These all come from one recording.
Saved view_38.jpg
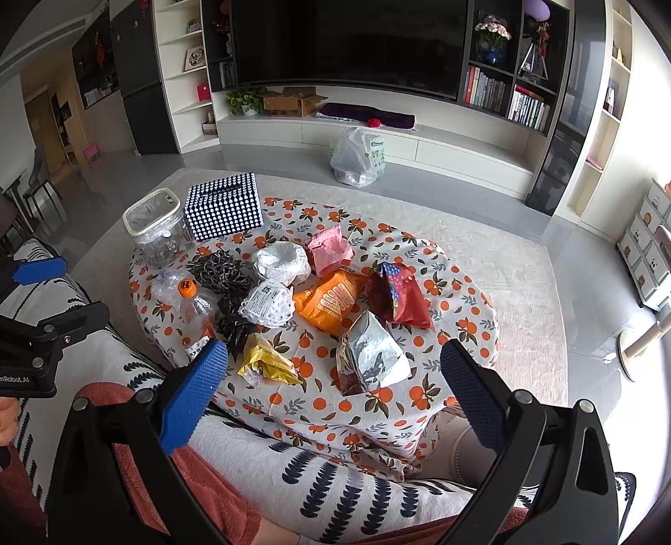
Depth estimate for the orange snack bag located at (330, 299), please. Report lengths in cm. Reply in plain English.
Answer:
I'd estimate 47.4 cm.
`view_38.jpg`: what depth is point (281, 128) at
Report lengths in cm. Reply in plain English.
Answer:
185.7 cm from the camera.
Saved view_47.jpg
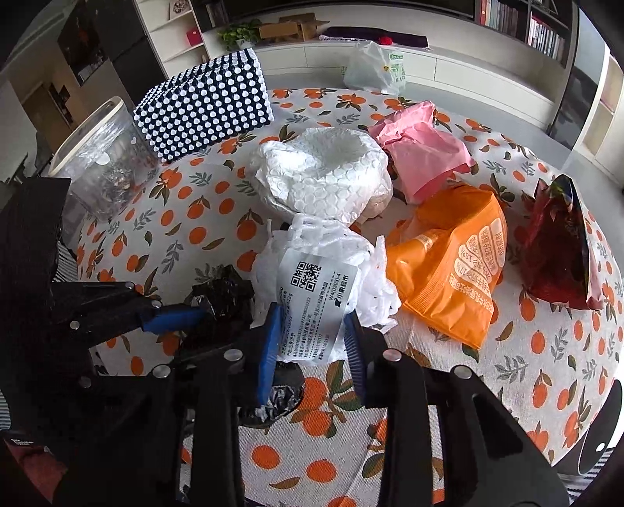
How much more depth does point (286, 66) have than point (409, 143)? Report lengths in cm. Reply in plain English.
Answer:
118.6 cm.
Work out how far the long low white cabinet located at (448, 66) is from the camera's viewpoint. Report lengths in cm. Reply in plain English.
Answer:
Looks like 95.8 cm.
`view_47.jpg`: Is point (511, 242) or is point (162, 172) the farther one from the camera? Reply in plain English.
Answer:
Point (162, 172), it's more distant.
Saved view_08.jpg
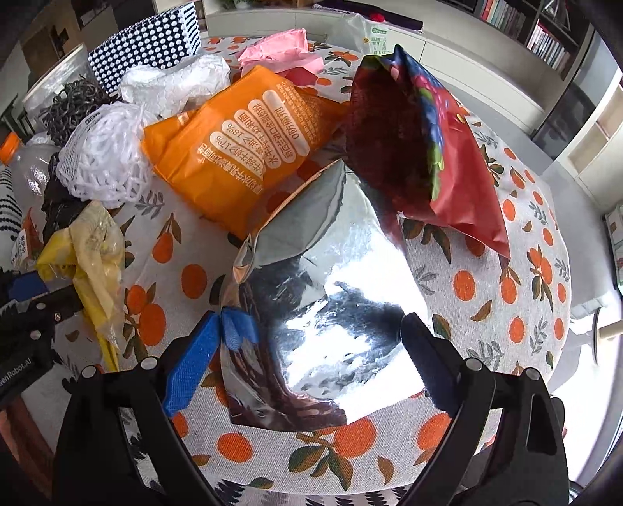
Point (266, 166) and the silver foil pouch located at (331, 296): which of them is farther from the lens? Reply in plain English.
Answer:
Probably point (266, 166).
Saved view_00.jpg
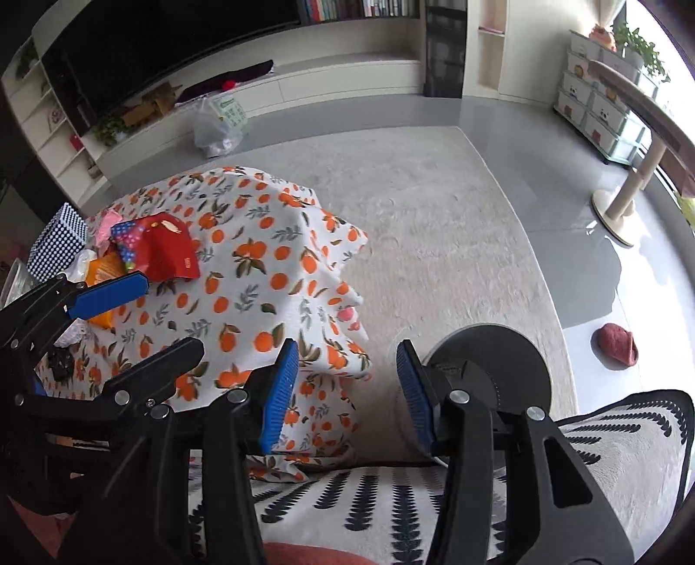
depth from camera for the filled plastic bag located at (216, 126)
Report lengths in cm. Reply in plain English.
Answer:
Looks like 113.2 cm.
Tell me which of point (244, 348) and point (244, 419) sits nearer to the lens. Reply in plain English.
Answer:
That's point (244, 419).
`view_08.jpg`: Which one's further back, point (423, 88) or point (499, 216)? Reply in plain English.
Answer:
Point (499, 216), by depth.
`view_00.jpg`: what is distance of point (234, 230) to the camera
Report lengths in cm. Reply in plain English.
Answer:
The camera is 33.9 cm from point (234, 230).
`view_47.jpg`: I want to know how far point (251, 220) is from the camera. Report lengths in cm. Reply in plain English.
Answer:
I'd estimate 22.4 cm.
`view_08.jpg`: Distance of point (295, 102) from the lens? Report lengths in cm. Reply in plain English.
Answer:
I'd say 13.3 cm.
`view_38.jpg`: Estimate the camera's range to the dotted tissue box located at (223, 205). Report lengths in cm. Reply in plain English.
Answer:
Looks like 57.8 cm.
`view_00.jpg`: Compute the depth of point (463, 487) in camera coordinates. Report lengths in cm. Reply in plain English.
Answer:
It's 4.3 cm away.
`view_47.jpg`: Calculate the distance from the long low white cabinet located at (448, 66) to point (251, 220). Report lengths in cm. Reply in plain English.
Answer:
About 159.8 cm.
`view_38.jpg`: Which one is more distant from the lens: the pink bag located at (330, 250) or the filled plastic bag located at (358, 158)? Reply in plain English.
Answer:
It's the filled plastic bag.
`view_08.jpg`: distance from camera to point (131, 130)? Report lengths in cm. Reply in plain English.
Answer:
It's about 10.0 cm away.
